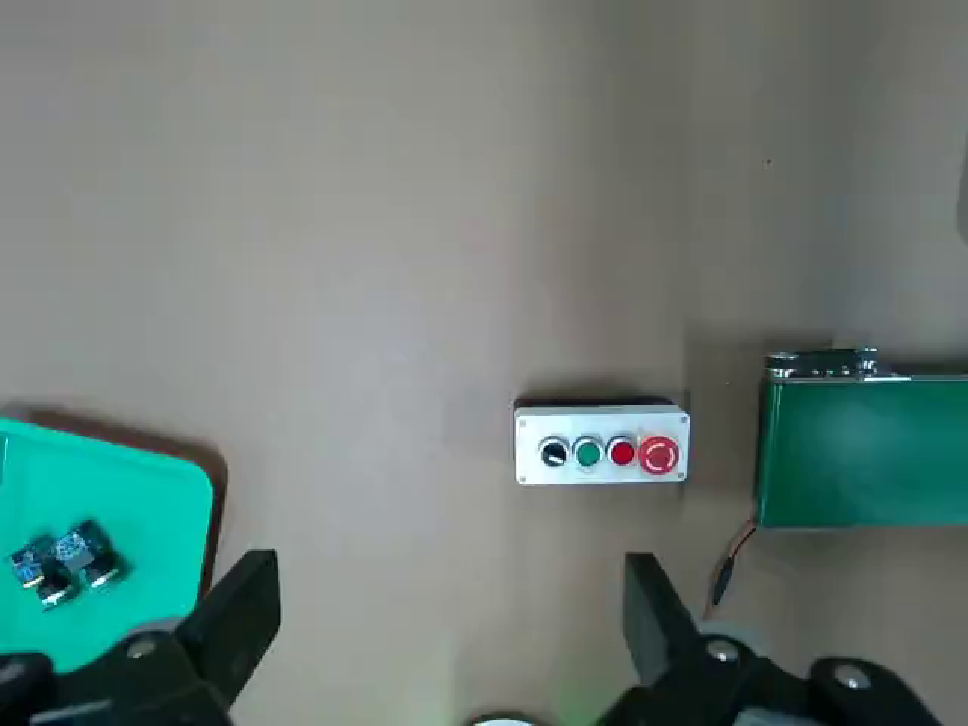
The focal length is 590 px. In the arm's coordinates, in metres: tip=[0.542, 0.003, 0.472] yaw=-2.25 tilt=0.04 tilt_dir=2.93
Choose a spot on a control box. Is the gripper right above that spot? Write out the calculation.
Control box: at (601, 448)
Going straight down, the gripper lands at: (477, 344)
Offset right in the picture: about 0.121 m
Offset up in the picture: about -0.093 m
Picture right, in the arm's axes = (cos(yaw), sin(yaw)) = (cos(-2.25), sin(-2.25)) = (-0.628, -0.778)
Picture up, in the arm's axes = (-sin(yaw), cos(yaw)) = (0.778, -0.628)
Move = offset right * picture right + offset up * picture up = 0.121 * (-0.628, -0.778) + (-0.093) * (0.778, -0.628) = (-0.148, -0.036) m
Goal = tip + move = (0.542, 0.003) + (-0.148, -0.036) = (0.394, -0.033) m
Distance to move = sqrt((-0.148)^2 + (-0.036)^2) = 0.152 m
Lined up (within 0.02 m)? 0.152 >= 0.02, so no
